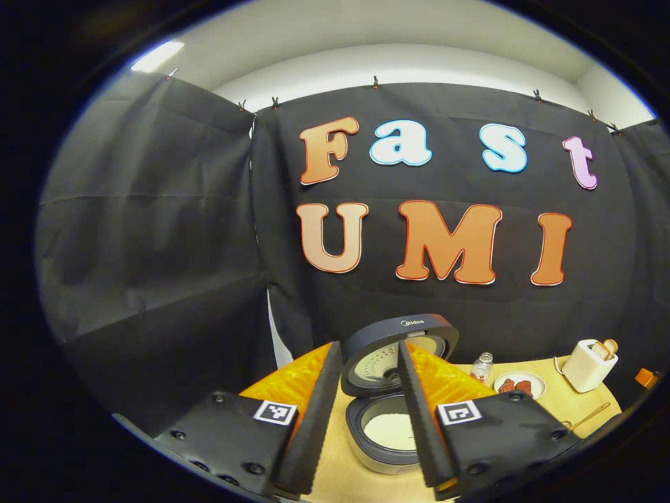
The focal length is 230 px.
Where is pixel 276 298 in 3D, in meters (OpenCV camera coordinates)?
(-0.293, 0.260, 1.054)

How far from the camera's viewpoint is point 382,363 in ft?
1.134

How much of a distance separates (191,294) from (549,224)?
1.310 metres

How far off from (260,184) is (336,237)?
1.637ft

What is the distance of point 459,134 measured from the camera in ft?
2.033

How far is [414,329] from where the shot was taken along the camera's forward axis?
0.293m

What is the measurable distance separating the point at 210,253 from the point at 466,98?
1.248m

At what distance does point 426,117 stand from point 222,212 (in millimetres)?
929

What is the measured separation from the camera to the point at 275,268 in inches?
40.76

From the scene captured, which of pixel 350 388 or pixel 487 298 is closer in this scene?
pixel 350 388

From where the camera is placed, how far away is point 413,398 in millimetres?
76

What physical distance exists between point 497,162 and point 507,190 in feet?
0.403

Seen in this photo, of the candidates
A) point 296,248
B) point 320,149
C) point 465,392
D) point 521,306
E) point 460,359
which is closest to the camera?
point 465,392

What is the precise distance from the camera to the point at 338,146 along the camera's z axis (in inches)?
32.37

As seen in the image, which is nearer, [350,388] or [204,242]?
[350,388]

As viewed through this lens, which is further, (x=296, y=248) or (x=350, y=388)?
(x=296, y=248)

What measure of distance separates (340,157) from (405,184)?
0.298 metres

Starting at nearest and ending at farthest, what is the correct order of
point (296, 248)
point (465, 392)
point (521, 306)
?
1. point (465, 392)
2. point (521, 306)
3. point (296, 248)

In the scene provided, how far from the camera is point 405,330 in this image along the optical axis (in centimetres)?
29.2

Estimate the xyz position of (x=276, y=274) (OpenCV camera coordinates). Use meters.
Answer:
(-0.281, 0.121, 1.039)

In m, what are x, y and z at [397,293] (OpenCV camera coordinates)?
(0.228, 0.178, 0.785)

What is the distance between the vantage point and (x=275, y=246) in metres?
1.020

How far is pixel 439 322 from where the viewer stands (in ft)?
1.027
